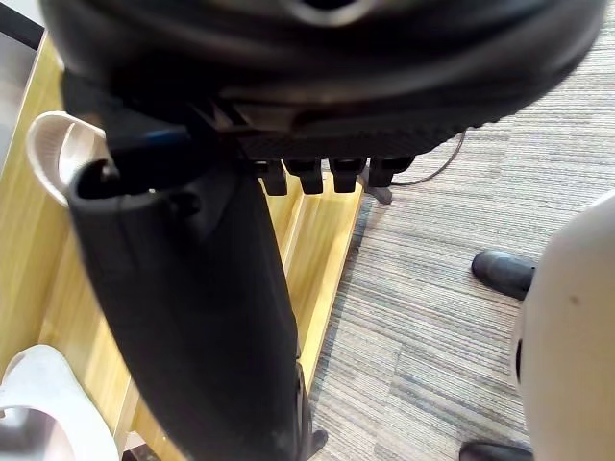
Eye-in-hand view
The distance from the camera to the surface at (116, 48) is 4 cm.
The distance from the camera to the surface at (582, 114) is 48 cm.
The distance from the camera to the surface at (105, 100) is 5 cm.
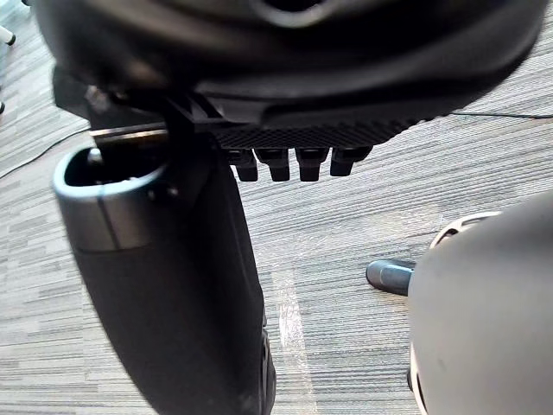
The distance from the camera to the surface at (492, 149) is 51 cm.
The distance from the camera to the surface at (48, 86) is 101 cm.
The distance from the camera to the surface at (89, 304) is 76 cm.
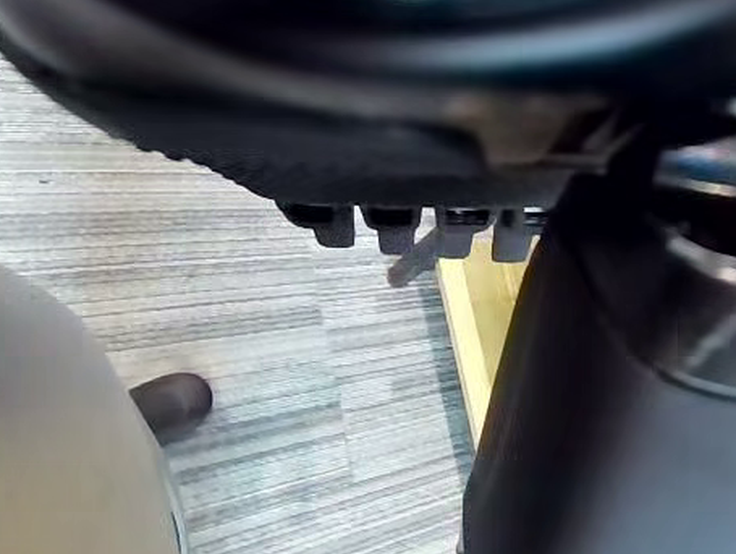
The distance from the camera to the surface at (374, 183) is 6 cm.
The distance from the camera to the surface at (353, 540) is 53 cm.
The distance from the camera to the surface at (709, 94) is 4 cm.
